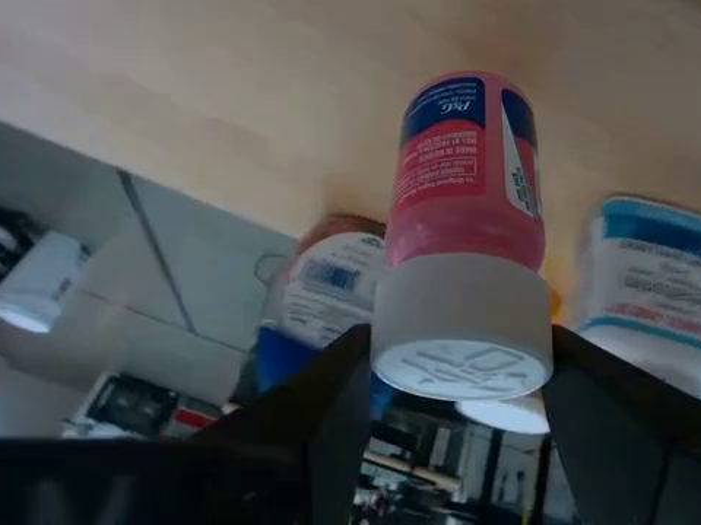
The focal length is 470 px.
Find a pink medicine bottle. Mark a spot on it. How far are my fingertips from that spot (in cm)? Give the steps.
Where the fingertips would meet: pixel (463, 349), depth: about 11.0 cm
Pink medicine bottle: pixel (463, 340), depth: about 8.3 cm
Forward = object depth - fingertip depth = 8.3 - 11.0 = -2.7 cm
Right of the fingertips: about -0.2 cm
Down from the fingertips: about -0.6 cm
Total distance = sqrt(forward^2 + right^2 + down^2) = sqrt((-2.7)^2 + (-0.2)^2 + (-0.6)^2) = 2.8 cm
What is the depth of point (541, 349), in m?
0.09
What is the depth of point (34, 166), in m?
2.38
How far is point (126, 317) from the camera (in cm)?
385.0
